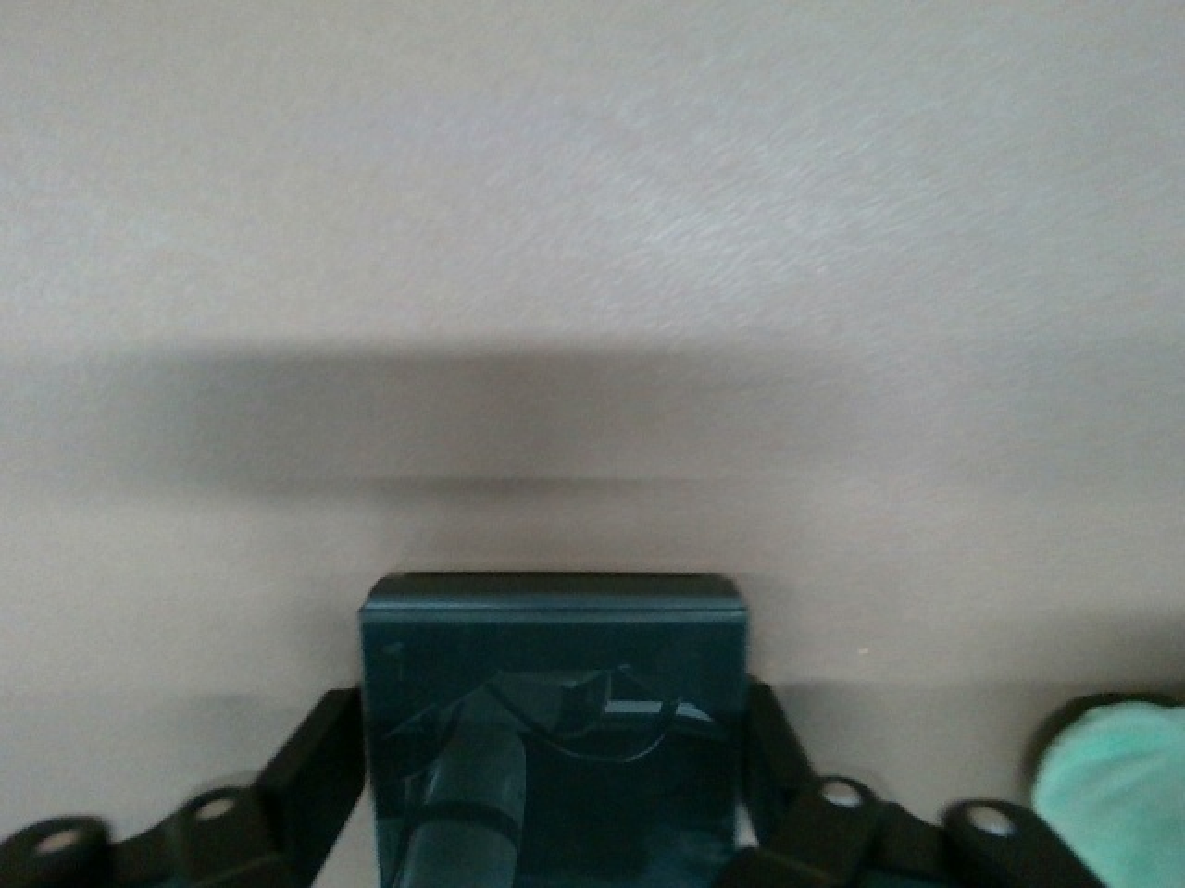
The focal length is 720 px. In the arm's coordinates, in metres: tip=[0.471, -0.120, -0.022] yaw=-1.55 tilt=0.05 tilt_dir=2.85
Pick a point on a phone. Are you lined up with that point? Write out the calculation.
Phone: pixel (552, 722)
Going straight down, the gripper lands at: (549, 707)
Offset right in the picture ≈ 0.003 m
Offset up in the picture ≈ 0.014 m (as if seen from straight overhead; perspective puts the point's pixel below the landing spot)
Picture right, in the arm's axes = (cos(yaw), sin(yaw)) = (cos(-1.55), sin(-1.55)) = (0.021, -1.000)
Picture up, in the arm's axes = (-sin(yaw), cos(yaw)) = (1.000, 0.021)
Move = offset right × picture right + offset up × picture up = 0.003 × (0.021, -1.000) + 0.014 × (1.000, 0.021) = (0.014, -0.003) m
Goal = tip + move = (0.471, -0.120) + (0.014, -0.003) = (0.485, -0.123) m
Distance to move = √(0.014² + (-0.003)²) = 0.014 m
Lined up (within 0.02 m)? 0.014 < 0.02, so yes
